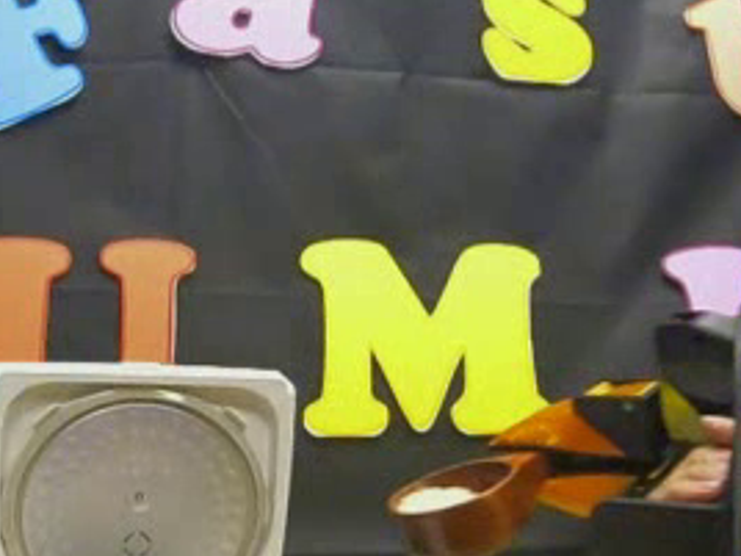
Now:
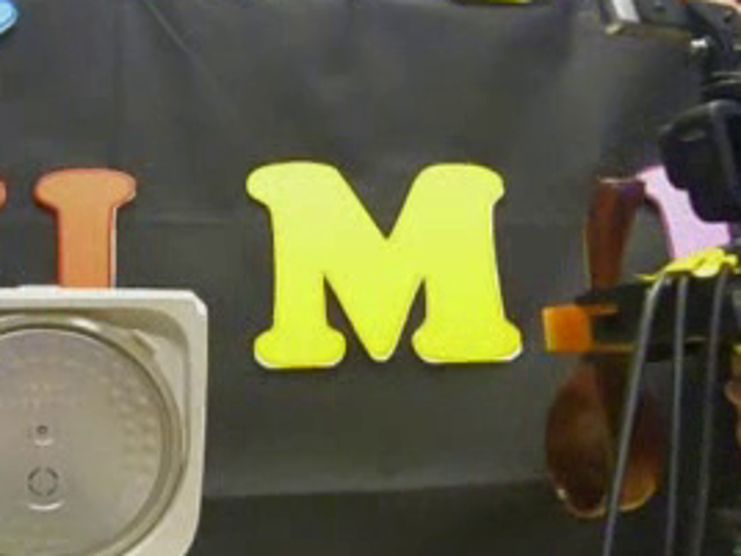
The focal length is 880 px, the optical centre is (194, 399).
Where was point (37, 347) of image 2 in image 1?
[137, 420]
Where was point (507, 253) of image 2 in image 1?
[542, 330]
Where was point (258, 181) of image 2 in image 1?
[311, 256]
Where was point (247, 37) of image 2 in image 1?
[303, 114]
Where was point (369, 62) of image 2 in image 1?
[417, 142]
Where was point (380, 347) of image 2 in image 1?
[421, 418]
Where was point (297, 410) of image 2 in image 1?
[342, 476]
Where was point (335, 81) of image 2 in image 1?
[386, 160]
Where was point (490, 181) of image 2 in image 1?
[528, 261]
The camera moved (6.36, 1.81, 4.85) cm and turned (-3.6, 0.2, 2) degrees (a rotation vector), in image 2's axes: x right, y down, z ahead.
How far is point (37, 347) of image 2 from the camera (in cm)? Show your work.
Match in image 1: (137, 420)
Lens distortion: too large to triangulate
Depth ≈ 57.2 cm
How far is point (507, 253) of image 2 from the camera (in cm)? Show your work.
Match in image 1: (542, 330)
Lens distortion: too large to triangulate
Depth ≈ 110.0 cm
